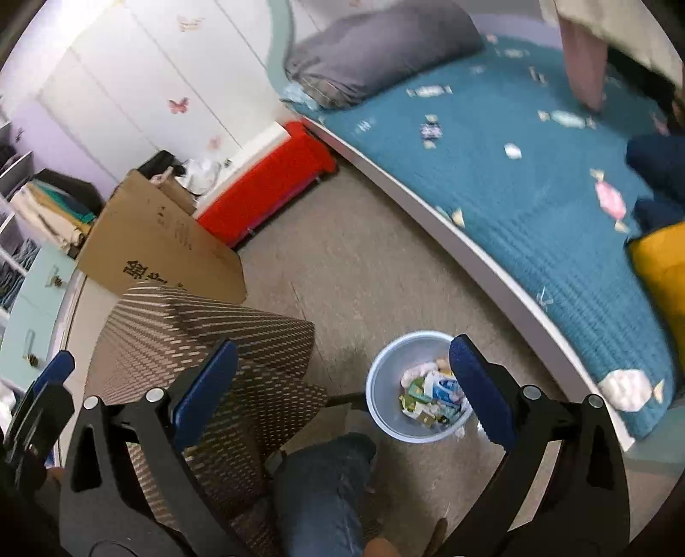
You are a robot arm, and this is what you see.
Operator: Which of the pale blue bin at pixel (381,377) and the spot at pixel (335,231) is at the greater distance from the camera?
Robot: The spot at pixel (335,231) lies farther out.
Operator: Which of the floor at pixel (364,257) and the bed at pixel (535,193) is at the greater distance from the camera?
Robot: The floor lies farther out.
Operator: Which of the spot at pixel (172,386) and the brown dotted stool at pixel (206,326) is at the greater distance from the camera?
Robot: The brown dotted stool at pixel (206,326) lies farther out.
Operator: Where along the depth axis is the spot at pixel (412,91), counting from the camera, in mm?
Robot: I'd say 812 mm.
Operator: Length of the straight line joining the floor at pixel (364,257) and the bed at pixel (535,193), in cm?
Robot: Estimated: 74.5 cm.
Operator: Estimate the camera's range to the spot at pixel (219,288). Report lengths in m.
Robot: Maybe 1.186 m.
